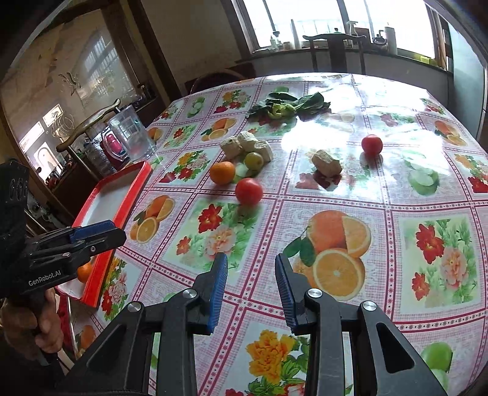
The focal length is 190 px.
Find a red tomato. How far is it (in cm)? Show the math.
Position in the image: (248, 189)
Edge pixels: (249, 177), (249, 205)
Span in the image = 205 − 177 = 28 px
Real span ≈ 3.1 cm
Depth = focal length × real span ÷ span in the image = 190 × 3.1 ÷ 28 = 21.0 cm
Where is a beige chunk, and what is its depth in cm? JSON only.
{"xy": [329, 167], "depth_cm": 20.0}
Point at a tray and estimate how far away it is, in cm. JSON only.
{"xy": [112, 198], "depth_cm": 34.8}
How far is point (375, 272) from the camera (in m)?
0.128
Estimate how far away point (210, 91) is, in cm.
48.8
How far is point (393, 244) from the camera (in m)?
0.136
